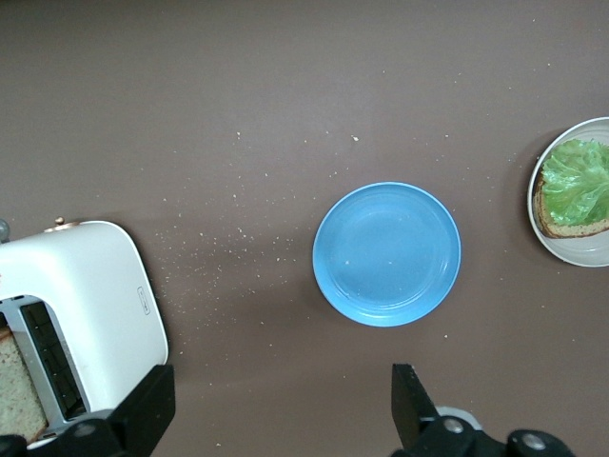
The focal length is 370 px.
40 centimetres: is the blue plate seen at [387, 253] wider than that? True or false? false
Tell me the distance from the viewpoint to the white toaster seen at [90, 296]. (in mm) The camera is 376 millimetres from the white toaster seen at [90, 296].
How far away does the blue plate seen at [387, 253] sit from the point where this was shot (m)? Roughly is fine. About 0.51 metres from the camera.
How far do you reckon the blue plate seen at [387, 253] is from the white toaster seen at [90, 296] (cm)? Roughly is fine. Estimated: 36 centimetres.
